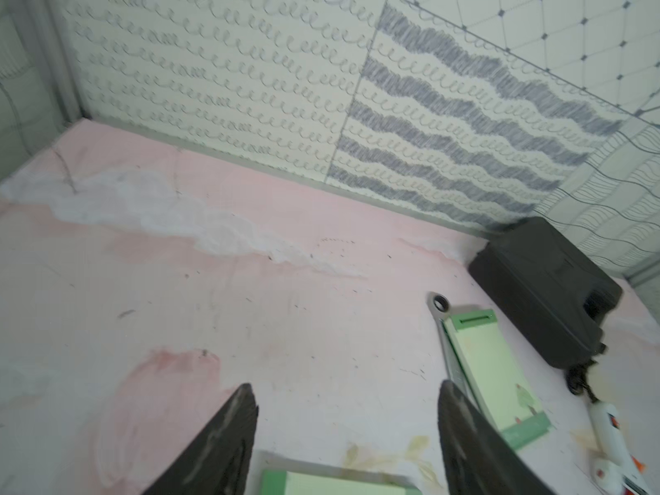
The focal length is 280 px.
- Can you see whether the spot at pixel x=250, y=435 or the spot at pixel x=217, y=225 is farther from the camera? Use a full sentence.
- For the spot at pixel x=250, y=435 versus the spot at pixel x=217, y=225, the deeper object is the spot at pixel x=217, y=225.
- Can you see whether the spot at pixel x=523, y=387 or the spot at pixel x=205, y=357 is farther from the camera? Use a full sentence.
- For the spot at pixel x=523, y=387 versus the spot at pixel x=205, y=357, the deeper object is the spot at pixel x=523, y=387.
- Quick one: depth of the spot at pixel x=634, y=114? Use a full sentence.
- The distance between the lens and the spot at pixel x=634, y=114 is 0.397 m.
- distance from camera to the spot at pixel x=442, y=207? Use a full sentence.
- From the viewpoint of this photo, the spot at pixel x=442, y=207 is 0.538 m away.
